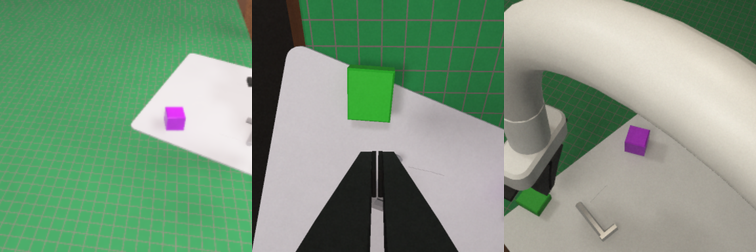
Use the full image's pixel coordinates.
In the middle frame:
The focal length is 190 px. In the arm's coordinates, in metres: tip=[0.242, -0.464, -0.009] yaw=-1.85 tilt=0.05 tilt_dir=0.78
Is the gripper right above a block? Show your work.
Block: pixel (369, 92)
Where the gripper would land: (380, 118)
Error right in the picture ≈ -0.007 m
Error up in the picture ≈ 0.025 m
Picture right, in the arm's axes = (cos(yaw), sin(yaw)) = (cos(-1.85), sin(-1.85)) = (-0.276, -0.961)
Picture up, in the arm's axes = (-sin(yaw), cos(yaw)) = (0.961, -0.276)
Move = error right × picture right + error up × picture up = -0.007 × (-0.276, -0.961) + 0.025 × (0.961, -0.276) = (0.026, 0.000) m
New position = tip + move = (0.242, -0.464) + (0.026, 0.000) = (0.268, -0.464) m
Distance to move = √(0.026² + 0.000²) = 0.026 m
Lined up (within 0.02 m)? 0.026 ≥ 0.02, so no
